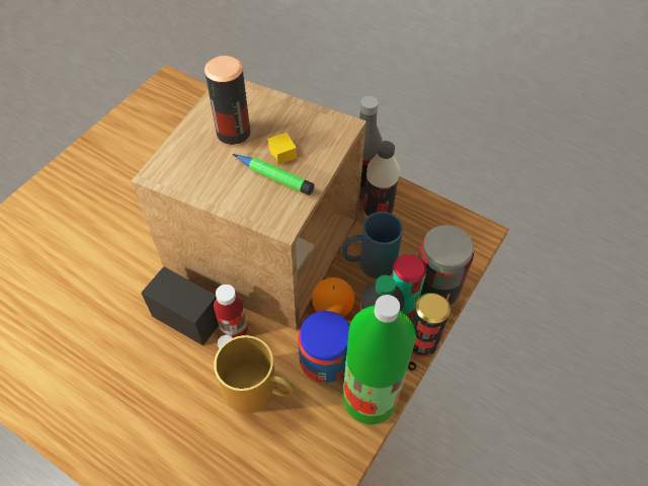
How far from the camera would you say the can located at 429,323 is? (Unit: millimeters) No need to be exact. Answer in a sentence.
The estimated depth of the can located at 429,323 from the camera is 953 mm.
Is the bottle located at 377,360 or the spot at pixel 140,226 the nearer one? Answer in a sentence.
Looking at the bottle located at 377,360 and the spot at pixel 140,226, the camera sits closer to the bottle located at 377,360.
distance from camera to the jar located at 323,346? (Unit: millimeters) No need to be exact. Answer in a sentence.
In this image, the depth of the jar located at 323,346 is roughly 961 mm.
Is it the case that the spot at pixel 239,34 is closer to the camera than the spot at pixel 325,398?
no
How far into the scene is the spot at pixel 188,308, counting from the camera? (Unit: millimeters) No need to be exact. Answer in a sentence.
The distance from the camera to the spot at pixel 188,308 is 1011 mm.
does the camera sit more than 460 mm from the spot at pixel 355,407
yes
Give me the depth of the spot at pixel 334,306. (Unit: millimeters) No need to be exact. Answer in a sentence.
From the lens, the spot at pixel 334,306 is about 1047 mm away.
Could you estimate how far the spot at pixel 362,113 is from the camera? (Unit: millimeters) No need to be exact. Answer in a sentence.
In this image, the depth of the spot at pixel 362,113 is roughly 1084 mm.
